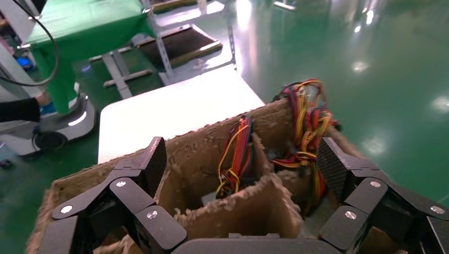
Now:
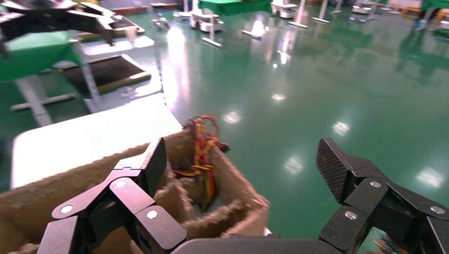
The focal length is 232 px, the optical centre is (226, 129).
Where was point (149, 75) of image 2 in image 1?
[220, 45]
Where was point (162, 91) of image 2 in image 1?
[233, 61]
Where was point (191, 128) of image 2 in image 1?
[288, 99]
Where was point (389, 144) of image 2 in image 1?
out of view
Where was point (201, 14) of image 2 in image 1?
out of view
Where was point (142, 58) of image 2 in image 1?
[212, 28]
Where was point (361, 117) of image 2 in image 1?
out of view
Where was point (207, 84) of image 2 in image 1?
[280, 53]
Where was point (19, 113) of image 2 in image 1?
[109, 89]
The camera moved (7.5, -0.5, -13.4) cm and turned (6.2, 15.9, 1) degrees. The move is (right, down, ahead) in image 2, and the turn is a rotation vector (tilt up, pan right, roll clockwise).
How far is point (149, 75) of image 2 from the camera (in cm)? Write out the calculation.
In image 1: (220, 45)
Lens distortion: small
With the camera's turn undone = (220, 45) rotated by (-6.2, -15.9, -1) degrees = (153, 70)
Disparity in y = 70 - 75 = -5 px, too small to triangulate
Depth ≈ 186.9 cm
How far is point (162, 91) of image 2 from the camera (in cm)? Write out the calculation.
In image 1: (233, 61)
Lens distortion: small
With the camera's turn undone = (233, 61) rotated by (-6.2, -15.9, -1) degrees = (167, 86)
Disparity in x = 167 - 162 = 5 px, too small to triangulate
Depth ≈ 181.0 cm
